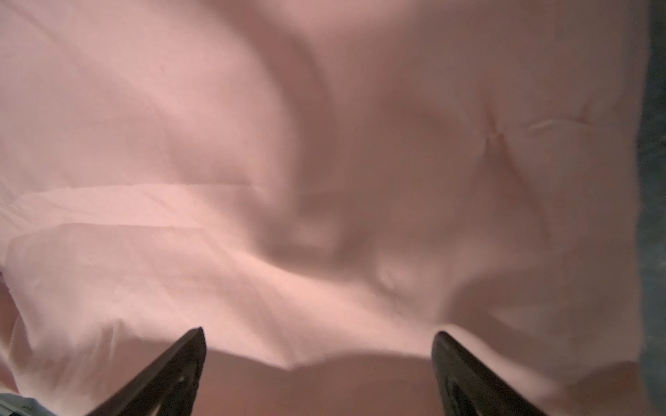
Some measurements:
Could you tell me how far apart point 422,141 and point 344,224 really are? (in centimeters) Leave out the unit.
4.8
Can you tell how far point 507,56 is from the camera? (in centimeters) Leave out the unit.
8.0
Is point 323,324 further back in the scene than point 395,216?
yep
